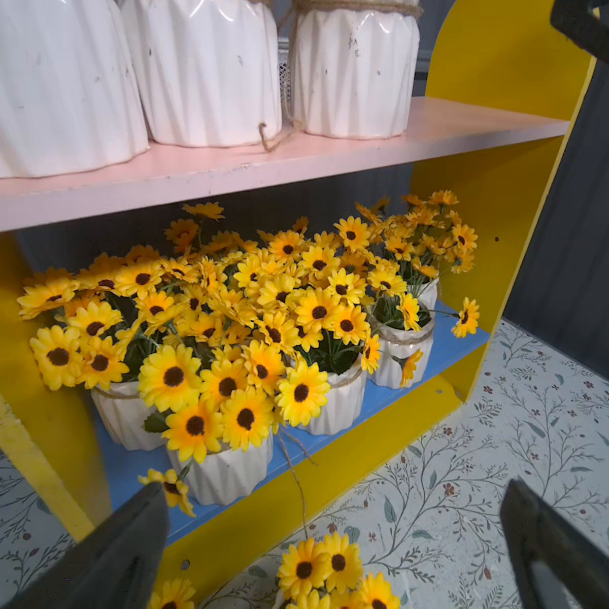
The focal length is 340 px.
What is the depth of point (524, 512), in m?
0.08
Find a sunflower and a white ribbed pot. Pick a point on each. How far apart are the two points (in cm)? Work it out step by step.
Sunflower: pixel (168, 371), depth ≈ 21.1 cm
White ribbed pot: pixel (9, 81), depth ≈ 12.9 cm
Gap across the image ≈ 12.0 cm
Depth gap = 21.1 - 12.9 = 8.2 cm
Total distance = sqrt(gap across the image^2 + depth gap^2) = sqrt(12.0^2 + 8.2^2) = 14.5 cm
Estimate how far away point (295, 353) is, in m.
0.26
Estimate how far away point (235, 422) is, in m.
0.22
